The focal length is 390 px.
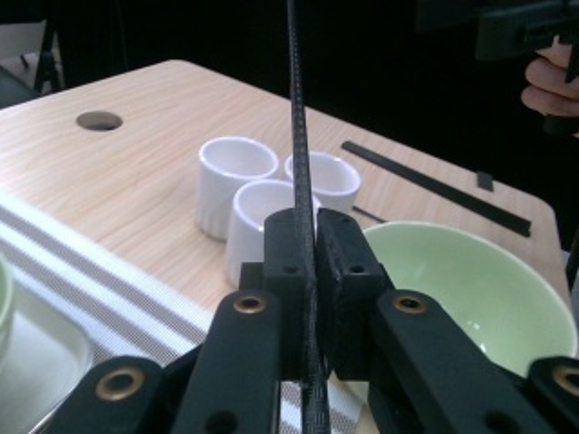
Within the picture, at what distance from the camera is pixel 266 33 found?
1218 millimetres

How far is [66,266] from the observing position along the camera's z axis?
27.2 cm

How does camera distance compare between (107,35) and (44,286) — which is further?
(107,35)

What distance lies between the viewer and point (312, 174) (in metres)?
0.347

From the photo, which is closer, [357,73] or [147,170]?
[147,170]

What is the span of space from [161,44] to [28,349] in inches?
55.68

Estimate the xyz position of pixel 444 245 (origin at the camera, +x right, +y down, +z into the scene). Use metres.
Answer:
(0.104, 0.019, 0.271)

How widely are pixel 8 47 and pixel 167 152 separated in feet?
5.826

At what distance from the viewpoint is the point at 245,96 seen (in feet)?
1.899

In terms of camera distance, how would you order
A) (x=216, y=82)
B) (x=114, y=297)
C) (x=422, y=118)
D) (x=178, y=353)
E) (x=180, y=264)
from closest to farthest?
(x=178, y=353)
(x=114, y=297)
(x=180, y=264)
(x=216, y=82)
(x=422, y=118)

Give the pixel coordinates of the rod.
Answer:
(297,136)

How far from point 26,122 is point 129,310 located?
280 mm

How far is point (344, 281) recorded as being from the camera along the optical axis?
0.076 m

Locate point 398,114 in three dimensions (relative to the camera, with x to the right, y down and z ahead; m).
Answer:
(0.309, -0.291, 1.128)

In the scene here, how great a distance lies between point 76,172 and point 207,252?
15.5cm

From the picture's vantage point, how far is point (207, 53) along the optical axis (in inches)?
53.05

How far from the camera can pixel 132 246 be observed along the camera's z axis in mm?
302

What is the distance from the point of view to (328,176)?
0.346 m
